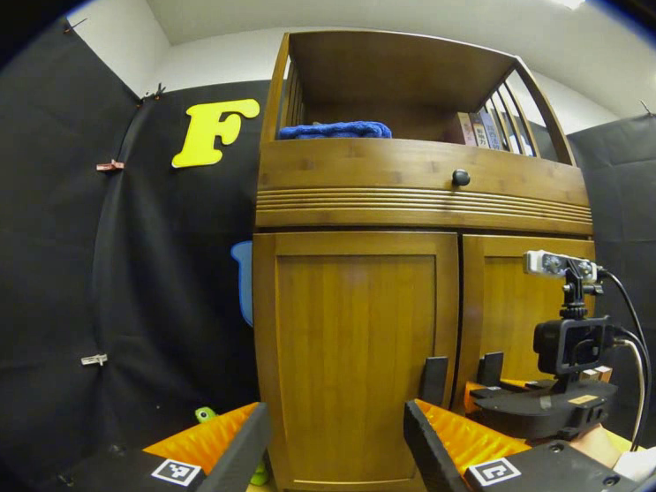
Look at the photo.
Input: What distance is there between the wooden shoe cabinet at (x=422, y=197) and the blue cloth at (x=335, y=130), in mm?
Output: Straight line: 206 millimetres.
Input: i need the depth for pixel (x=215, y=146)
[mm]
Output: Somewhere near 857 millimetres.
Input: need distance the dark knob at (x=460, y=177) to pixel (x=380, y=362)
[mm]
Output: Roughly 315 millimetres.
Input: In this photo, does the blue cloth at (x=335, y=130) lie less than 200 millimetres from the point the shot was taken from? Write 1 for yes and 0 for no.
Output: 0
Input: Report the point-to-point distance between pixel (x=215, y=146) and pixel (x=350, y=407). [mm]
Output: Around 929 millimetres.
